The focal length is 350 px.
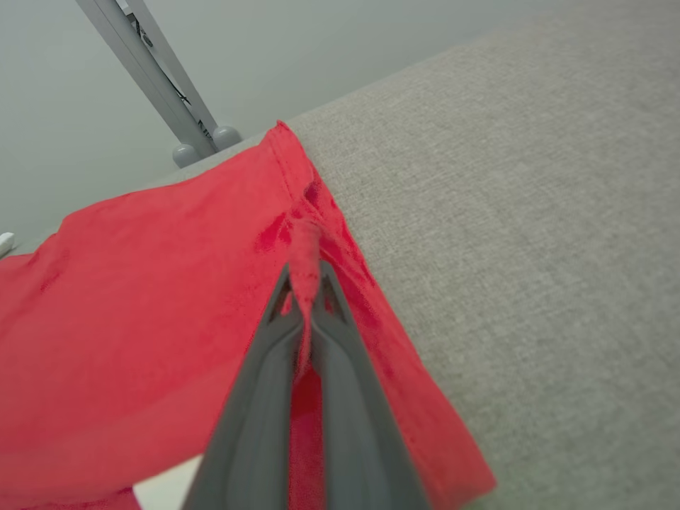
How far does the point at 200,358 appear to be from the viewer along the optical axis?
5.38 inches

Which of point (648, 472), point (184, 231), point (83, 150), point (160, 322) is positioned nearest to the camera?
point (648, 472)

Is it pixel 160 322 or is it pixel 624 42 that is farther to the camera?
pixel 624 42

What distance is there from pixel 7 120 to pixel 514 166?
0.596m

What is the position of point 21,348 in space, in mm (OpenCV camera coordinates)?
(-166, 49, 163)

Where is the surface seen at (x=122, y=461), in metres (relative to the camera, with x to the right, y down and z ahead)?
(-0.079, 0.075, 0.118)

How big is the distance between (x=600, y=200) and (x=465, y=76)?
0.402 ft

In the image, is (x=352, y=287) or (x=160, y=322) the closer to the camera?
(x=352, y=287)

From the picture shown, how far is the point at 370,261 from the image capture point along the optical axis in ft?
0.482

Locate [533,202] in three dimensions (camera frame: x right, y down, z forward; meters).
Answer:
(0.078, -0.021, 0.145)

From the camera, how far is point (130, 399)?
133 mm

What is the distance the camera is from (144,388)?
13.5 cm

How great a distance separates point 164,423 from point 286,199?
11.2cm

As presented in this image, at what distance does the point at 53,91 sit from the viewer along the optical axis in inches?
15.97

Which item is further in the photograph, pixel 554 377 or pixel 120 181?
pixel 120 181

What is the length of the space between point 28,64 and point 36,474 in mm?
486

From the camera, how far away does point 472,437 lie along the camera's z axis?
0.101m

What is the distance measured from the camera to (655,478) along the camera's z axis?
8.8cm

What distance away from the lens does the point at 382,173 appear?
17.9 cm

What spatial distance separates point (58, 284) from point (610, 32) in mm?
359

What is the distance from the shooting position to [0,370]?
0.517 feet

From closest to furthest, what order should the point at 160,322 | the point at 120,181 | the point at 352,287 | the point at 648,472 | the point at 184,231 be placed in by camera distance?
the point at 648,472, the point at 352,287, the point at 160,322, the point at 184,231, the point at 120,181

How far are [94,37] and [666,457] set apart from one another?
1.879ft
